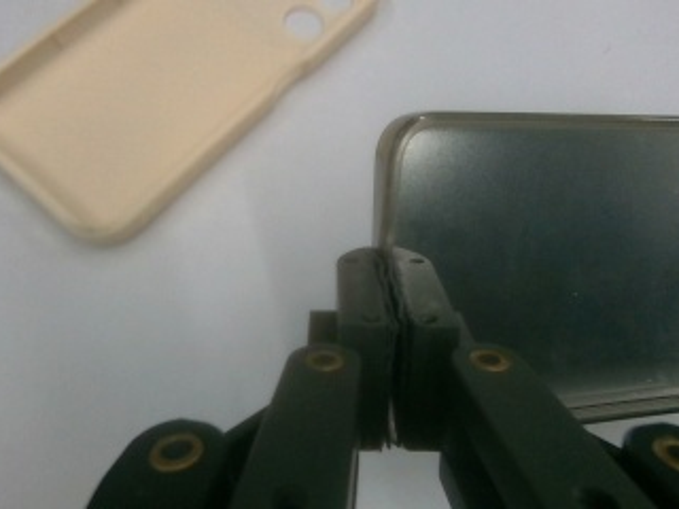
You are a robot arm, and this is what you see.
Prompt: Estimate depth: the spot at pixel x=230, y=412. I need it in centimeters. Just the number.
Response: 15.6

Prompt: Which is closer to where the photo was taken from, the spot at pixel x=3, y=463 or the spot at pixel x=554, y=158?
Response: spot at pixel x=554, y=158

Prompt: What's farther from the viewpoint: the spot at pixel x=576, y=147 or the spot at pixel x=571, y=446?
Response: spot at pixel x=576, y=147

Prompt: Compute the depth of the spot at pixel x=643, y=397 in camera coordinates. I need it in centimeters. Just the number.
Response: 11.4

